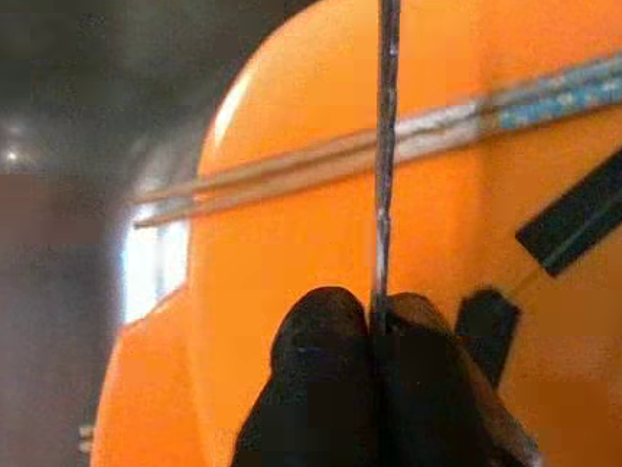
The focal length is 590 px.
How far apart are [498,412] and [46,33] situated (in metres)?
0.243

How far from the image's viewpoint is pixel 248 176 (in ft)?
0.742

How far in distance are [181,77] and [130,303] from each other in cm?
12.6

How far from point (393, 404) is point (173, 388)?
0.182 meters

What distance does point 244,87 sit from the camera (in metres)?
0.234

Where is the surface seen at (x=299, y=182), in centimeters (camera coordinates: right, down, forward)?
(-0.4, -1.8, 21.3)

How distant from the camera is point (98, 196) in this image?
1.019ft

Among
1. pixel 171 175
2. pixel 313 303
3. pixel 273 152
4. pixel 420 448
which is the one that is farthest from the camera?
pixel 171 175

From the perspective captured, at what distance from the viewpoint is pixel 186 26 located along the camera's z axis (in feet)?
0.801

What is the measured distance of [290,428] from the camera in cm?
6.3

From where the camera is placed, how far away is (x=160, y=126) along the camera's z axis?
0.981 feet

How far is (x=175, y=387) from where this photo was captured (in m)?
0.232

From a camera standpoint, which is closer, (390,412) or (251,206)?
(390,412)

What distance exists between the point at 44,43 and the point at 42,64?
1.2 cm

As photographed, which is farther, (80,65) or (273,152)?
(80,65)

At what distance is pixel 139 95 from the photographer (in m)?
0.284

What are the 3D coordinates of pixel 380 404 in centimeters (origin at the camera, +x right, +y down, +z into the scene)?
(0.8, 2.1, 7.0)

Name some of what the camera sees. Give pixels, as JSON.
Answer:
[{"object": "thin metal utensil", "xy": [387, 137]}]
